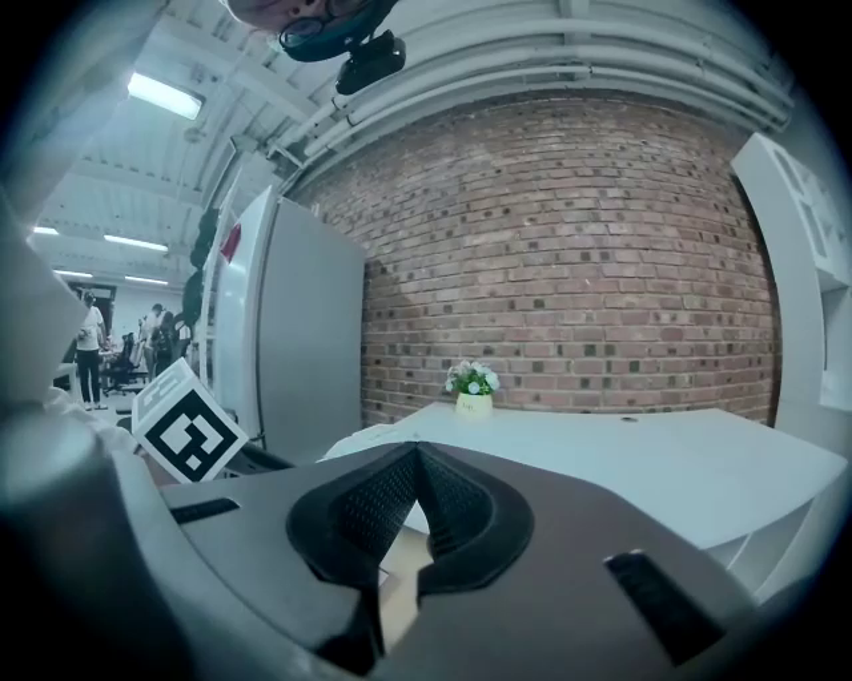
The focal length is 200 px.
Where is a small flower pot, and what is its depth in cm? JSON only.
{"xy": [469, 405], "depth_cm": 63.0}
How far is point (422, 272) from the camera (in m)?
0.86
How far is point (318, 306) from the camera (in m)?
0.70
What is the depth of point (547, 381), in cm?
64.9
